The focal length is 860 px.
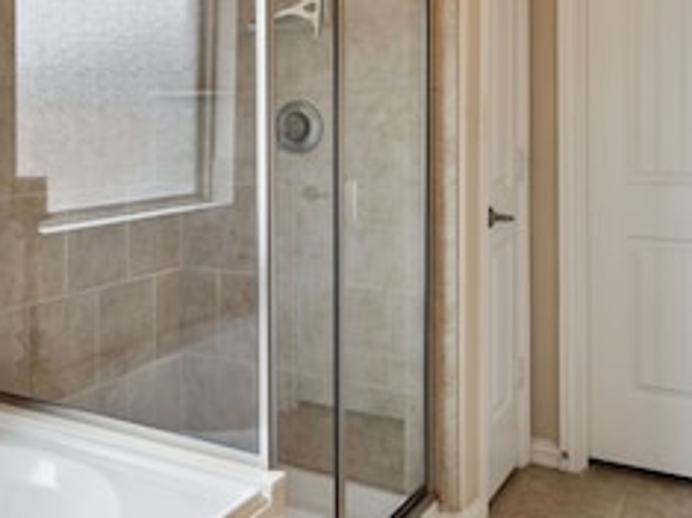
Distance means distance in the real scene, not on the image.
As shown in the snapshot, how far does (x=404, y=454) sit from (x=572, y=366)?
93cm

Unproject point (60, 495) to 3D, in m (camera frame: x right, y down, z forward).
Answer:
(-0.57, 0.46, 1.69)

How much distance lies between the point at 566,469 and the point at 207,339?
1733 mm

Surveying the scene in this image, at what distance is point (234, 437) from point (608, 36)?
2044mm

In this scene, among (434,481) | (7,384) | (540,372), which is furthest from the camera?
(540,372)

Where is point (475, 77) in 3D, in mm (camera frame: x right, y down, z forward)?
(366, -545, 2604)

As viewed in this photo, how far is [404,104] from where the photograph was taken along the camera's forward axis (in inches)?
98.4

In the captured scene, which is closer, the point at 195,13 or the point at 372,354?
the point at 195,13

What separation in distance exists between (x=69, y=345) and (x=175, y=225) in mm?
416

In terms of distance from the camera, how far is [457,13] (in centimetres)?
253

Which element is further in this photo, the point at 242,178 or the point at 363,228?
the point at 363,228

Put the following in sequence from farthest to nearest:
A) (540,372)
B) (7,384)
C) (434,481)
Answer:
(540,372)
(434,481)
(7,384)

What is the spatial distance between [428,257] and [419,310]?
6.2 inches

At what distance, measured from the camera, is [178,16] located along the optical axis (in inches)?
80.7

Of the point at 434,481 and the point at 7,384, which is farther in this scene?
the point at 434,481

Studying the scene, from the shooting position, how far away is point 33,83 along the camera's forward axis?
6.60ft

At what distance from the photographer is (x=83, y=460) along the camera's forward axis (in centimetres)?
177

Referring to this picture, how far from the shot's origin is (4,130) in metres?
2.00

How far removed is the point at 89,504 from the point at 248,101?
86 centimetres

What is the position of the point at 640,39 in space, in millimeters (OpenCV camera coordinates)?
(974, -764, 3089)

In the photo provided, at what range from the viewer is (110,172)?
2.16 m

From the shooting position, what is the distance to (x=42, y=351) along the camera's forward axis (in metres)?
2.13

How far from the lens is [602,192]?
322 centimetres
